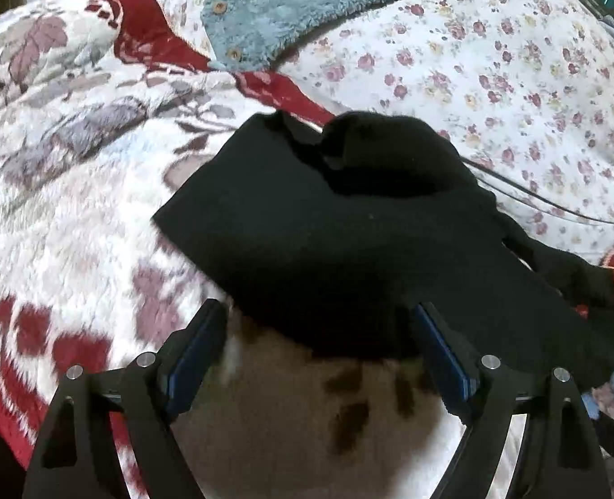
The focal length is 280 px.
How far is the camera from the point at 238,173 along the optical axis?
157 millimetres

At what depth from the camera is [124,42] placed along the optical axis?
286 millimetres

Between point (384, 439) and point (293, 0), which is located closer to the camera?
point (384, 439)

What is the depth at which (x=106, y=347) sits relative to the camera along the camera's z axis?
92 mm

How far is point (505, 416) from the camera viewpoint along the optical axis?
0.047m

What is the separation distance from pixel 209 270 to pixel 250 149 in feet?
0.288

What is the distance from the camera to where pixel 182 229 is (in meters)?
0.131

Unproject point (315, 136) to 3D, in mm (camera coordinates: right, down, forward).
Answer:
(5, -71, 166)

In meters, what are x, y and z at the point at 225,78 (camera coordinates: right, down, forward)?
(-0.090, -0.182, 0.248)

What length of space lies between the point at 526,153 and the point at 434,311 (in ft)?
1.351

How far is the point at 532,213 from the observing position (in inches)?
13.58

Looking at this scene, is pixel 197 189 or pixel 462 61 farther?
pixel 462 61

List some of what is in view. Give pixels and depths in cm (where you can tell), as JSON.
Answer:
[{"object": "white flowered quilt", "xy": [524, 77], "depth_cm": 29.0}, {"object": "black pants", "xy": [344, 234]}, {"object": "plush red-and-white floral blanket", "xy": [61, 194]}]

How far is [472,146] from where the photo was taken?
0.337 meters

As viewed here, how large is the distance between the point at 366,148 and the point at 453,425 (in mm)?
168

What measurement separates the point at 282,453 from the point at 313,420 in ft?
0.069

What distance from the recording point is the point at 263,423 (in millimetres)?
97

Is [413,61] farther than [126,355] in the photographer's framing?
Yes
